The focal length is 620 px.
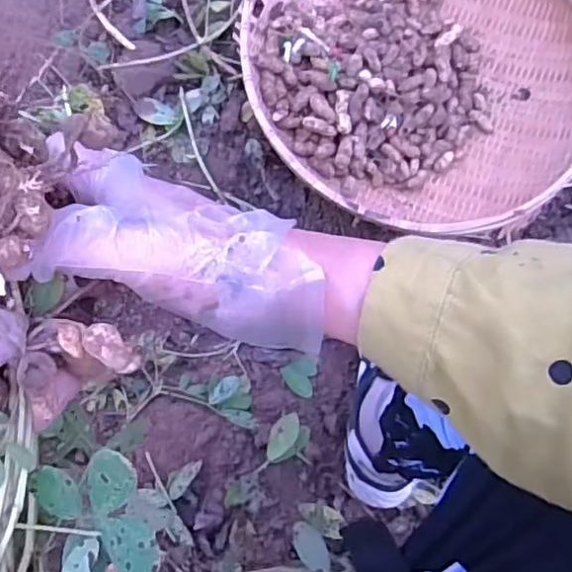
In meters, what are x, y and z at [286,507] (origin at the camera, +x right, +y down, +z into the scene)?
(0.000, 0.233, 0.673)

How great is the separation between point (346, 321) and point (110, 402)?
1.598ft

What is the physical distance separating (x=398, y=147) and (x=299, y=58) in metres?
0.150

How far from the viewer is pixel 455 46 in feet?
2.368

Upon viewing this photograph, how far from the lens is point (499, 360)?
0.736 feet

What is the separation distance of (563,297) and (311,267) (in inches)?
3.52

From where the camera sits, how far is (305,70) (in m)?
0.681

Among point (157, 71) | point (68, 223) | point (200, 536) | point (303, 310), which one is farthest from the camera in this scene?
point (157, 71)

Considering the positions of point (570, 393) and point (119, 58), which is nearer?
point (570, 393)

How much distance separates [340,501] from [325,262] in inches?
19.65

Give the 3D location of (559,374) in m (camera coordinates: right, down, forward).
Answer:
(0.095, 0.031, 0.225)

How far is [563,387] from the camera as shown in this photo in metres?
0.223

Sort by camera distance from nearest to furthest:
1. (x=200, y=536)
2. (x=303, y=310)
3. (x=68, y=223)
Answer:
(x=68, y=223), (x=303, y=310), (x=200, y=536)

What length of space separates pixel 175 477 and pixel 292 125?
396 millimetres

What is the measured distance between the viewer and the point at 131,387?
2.217 feet

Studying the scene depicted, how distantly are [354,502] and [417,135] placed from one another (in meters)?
0.411

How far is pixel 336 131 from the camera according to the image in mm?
682

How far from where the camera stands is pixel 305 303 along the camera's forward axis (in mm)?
238

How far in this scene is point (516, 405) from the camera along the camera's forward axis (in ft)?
0.749

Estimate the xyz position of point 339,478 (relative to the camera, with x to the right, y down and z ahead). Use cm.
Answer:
(5.7, 20.7, 68.8)

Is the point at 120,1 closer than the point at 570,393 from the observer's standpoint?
No

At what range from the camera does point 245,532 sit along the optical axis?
0.647 meters

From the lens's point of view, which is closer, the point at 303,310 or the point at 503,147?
the point at 303,310
